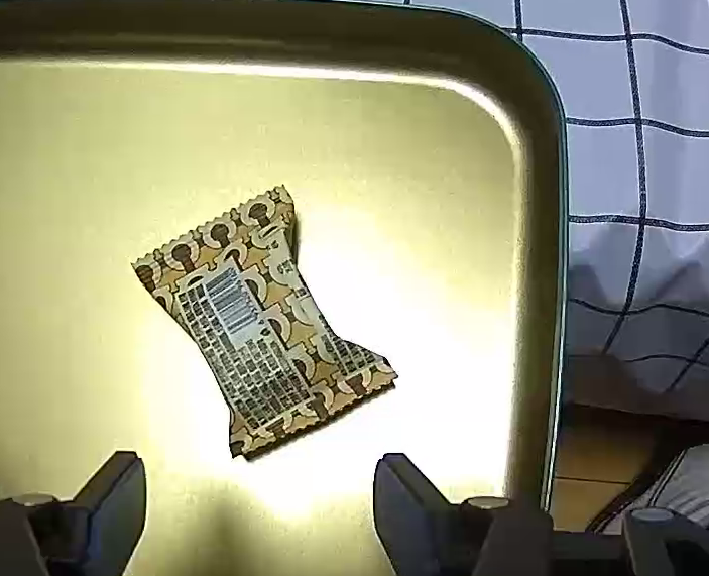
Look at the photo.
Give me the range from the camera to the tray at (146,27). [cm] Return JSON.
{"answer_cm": 23}
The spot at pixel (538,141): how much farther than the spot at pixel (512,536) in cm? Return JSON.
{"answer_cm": 14}
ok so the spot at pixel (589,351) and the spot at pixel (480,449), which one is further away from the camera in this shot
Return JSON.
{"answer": "spot at pixel (589,351)"}
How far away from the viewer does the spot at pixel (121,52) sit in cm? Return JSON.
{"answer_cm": 24}
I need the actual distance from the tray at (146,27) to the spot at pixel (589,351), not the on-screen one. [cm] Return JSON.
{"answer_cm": 19}
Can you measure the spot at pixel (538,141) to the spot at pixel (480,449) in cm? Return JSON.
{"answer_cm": 9}
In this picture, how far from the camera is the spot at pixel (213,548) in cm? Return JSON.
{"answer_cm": 21}
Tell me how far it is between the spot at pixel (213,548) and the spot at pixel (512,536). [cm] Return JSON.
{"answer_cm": 15}
